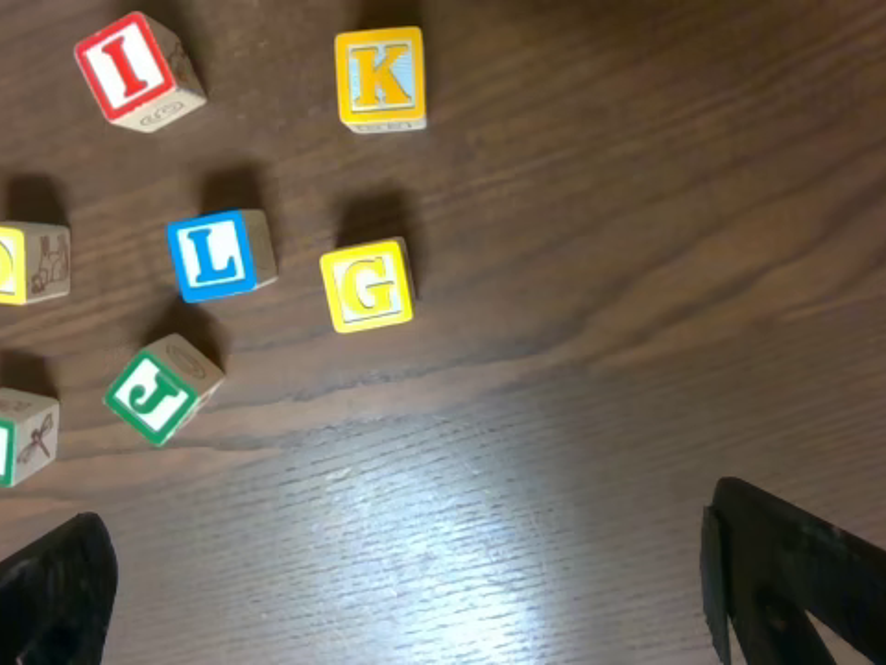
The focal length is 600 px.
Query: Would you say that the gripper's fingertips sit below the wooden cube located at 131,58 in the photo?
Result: Yes
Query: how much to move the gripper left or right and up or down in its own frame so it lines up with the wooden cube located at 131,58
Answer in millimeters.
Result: 93 to the left; 71 up
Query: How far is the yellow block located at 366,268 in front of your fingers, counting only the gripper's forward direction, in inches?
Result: 5.4
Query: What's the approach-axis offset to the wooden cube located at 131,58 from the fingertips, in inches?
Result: 6.3
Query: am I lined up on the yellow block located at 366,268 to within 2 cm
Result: Yes
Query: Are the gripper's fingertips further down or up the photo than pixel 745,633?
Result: Up
